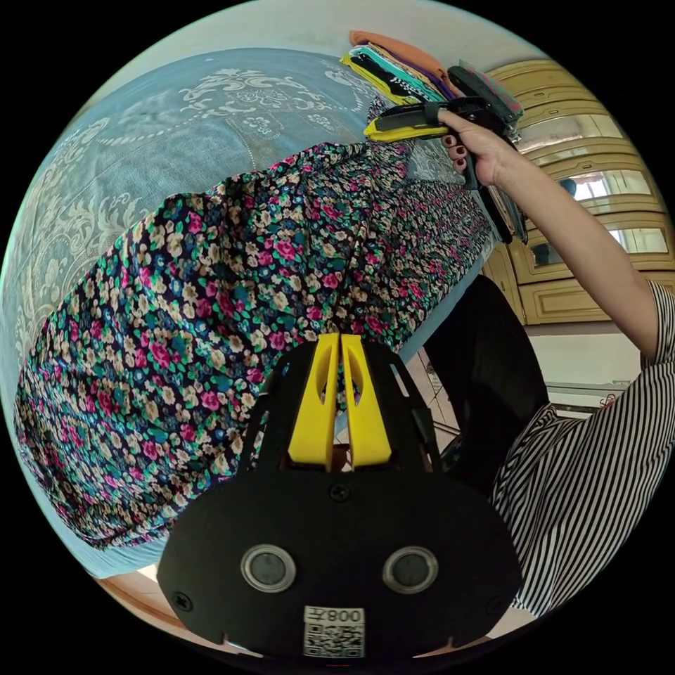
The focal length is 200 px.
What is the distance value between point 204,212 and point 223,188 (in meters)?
0.037

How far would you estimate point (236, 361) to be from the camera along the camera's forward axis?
17.1 cm

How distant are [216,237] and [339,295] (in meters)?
0.146

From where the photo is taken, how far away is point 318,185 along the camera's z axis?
20.9 cm

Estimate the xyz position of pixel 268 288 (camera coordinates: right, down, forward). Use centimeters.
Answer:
(-7.4, -5.6, 18.7)

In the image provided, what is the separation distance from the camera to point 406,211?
29.0cm

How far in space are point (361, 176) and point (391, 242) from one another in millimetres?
119

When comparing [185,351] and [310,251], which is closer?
[185,351]

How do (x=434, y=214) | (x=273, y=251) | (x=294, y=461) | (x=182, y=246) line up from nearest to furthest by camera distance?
(x=294, y=461)
(x=182, y=246)
(x=273, y=251)
(x=434, y=214)

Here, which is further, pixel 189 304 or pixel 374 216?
pixel 374 216

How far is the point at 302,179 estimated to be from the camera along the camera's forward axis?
0.623ft

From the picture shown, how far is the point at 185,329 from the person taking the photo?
0.476 feet

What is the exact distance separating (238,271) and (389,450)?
0.649 ft

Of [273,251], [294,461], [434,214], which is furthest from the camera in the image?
[434,214]

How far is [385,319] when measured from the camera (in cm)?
24.9

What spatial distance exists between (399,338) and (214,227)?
0.251 meters

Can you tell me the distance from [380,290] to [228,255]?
0.185m

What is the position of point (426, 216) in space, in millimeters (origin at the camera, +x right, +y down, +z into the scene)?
(165, -249, 318)

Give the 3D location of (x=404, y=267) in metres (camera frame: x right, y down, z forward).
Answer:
(0.095, -0.116, 0.279)

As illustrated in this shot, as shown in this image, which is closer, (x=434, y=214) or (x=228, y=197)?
(x=228, y=197)

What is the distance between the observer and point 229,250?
6.60 inches

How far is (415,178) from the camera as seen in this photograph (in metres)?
0.317

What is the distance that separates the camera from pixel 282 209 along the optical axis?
0.186m
